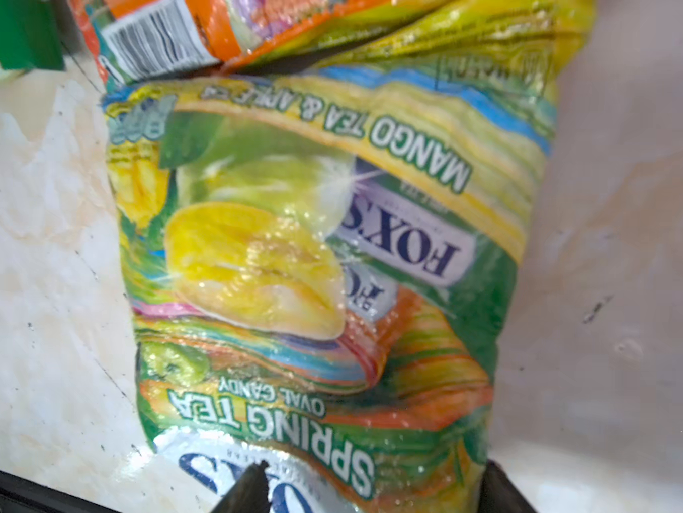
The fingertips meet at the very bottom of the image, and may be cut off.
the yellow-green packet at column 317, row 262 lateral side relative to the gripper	left
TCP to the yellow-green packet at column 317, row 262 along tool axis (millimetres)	7
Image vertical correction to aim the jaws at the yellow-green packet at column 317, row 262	up
